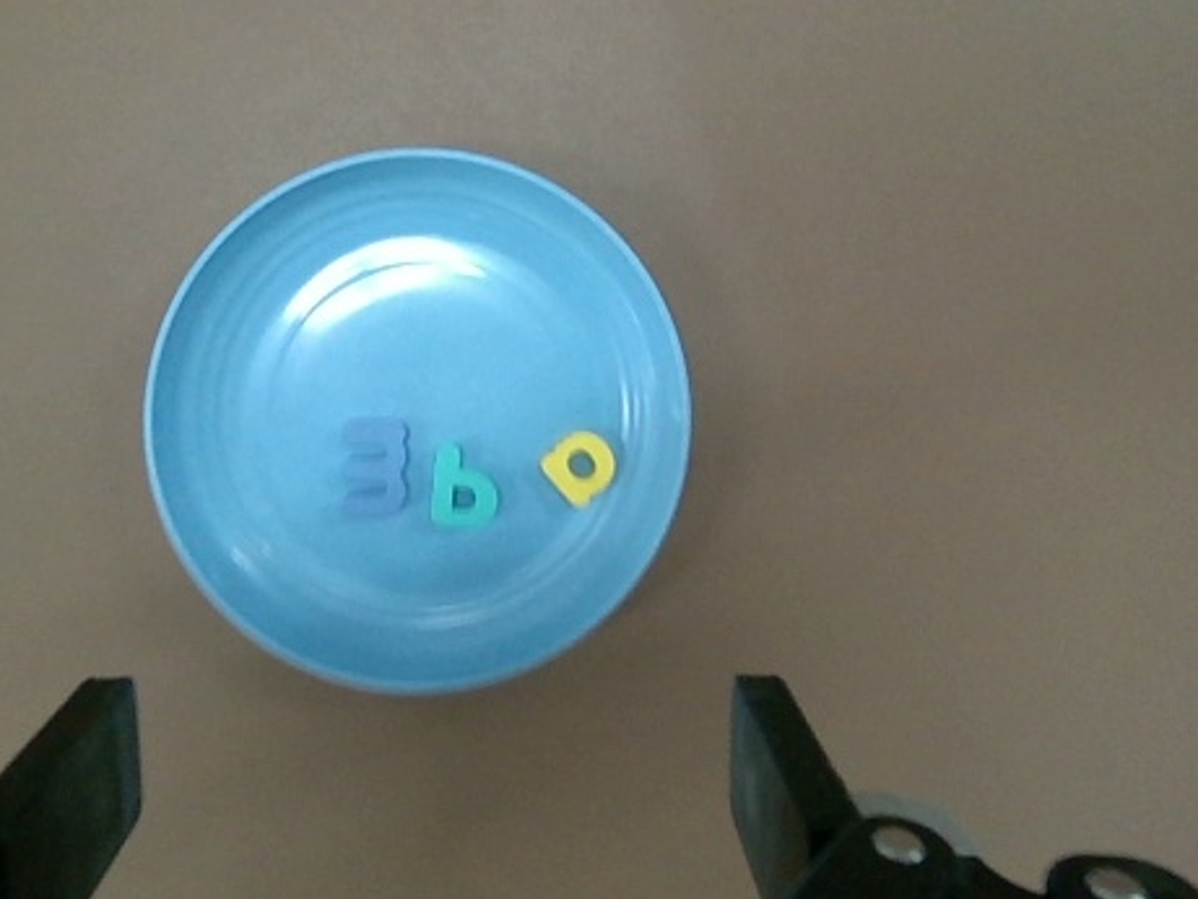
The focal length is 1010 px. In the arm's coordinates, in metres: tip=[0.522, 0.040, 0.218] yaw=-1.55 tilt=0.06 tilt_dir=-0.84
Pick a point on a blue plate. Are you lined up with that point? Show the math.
Blue plate: at (422, 385)
Going straight down, the gripper lands at: (449, 455)
Gap right in the image ≈ -0.009 m
Gap up in the image ≈ 0.026 m
Image right, in the arm's axes = (cos(yaw), sin(yaw)) = (cos(-1.55), sin(-1.55)) = (0.021, -1.000)
Image up, in the arm's axes = (-sin(yaw), cos(yaw)) = (1.000, 0.021)
Move = gap right × image right + gap up × image up = -0.009 × (0.021, -1.000) + 0.026 × (1.000, 0.021) = (0.026, 0.010) m
New position = tip + move = (0.522, 0.040) + (0.026, 0.010) = (0.548, 0.050) m
Distance to move = √(0.026² + 0.010²) = 0.028 m
Lined up (within 0.02 m)? 0.028 ≥ 0.02, so no
